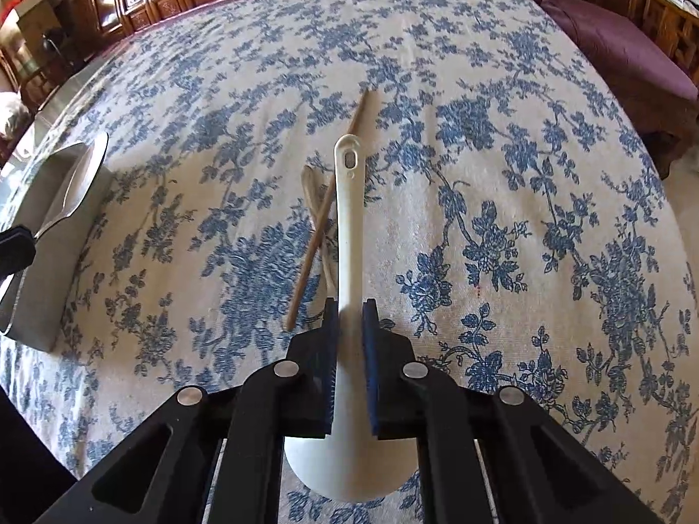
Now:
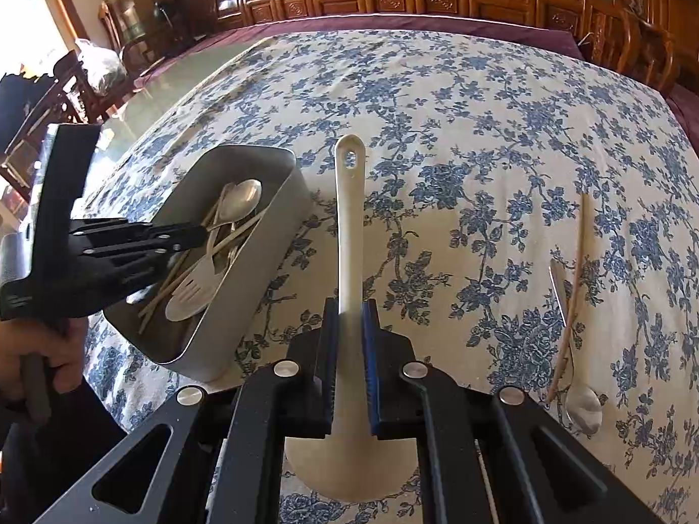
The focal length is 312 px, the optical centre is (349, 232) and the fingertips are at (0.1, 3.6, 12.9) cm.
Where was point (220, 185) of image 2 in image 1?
[58, 189]
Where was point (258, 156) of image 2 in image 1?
[72, 155]
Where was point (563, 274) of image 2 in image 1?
[320, 179]
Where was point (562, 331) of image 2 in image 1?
[310, 242]
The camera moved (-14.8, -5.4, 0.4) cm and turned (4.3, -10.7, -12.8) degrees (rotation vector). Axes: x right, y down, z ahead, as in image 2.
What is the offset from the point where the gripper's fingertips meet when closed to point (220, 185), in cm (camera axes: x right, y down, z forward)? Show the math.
Match in image 1: (58, 189)
Lens distortion: too large to triangulate
Depth by eye ~ 32.2 cm
Right of the camera ~ -14.3 cm
Down from the camera ~ -5.3 cm
Offset = (right, down, depth) - fingertips = (-14.3, -5.3, 32.2) - (0.1, 3.6, 12.9) = (-14.4, -8.9, 19.3) cm
Would closing now pinch that exact spot? no
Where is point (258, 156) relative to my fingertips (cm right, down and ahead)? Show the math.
Match in image 1: (72, 155)
Lens distortion: too large to triangulate
Depth by eye ~ 29.4 cm
Right of the camera ~ -9.0 cm
Down from the camera ~ -7.6 cm
Offset = (right, down, depth) - fingertips = (-9.0, -7.6, 29.4) - (0.1, 3.6, 12.9) = (-9.1, -11.2, 16.5) cm
Would closing now pinch that exact spot? no
